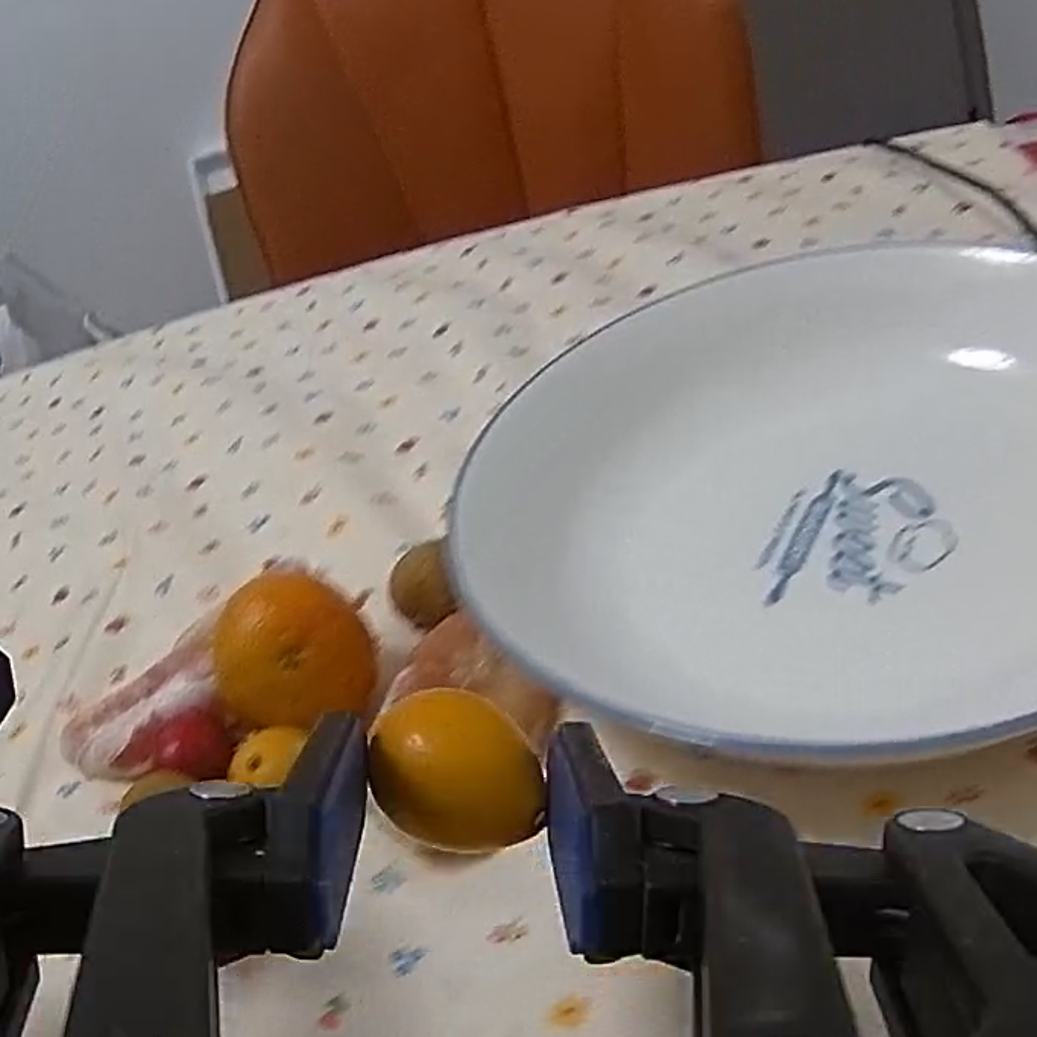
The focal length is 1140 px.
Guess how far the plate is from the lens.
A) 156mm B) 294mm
B
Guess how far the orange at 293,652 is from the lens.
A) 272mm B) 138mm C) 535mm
A
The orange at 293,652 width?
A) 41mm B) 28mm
A
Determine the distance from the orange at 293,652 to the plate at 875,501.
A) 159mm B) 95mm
A
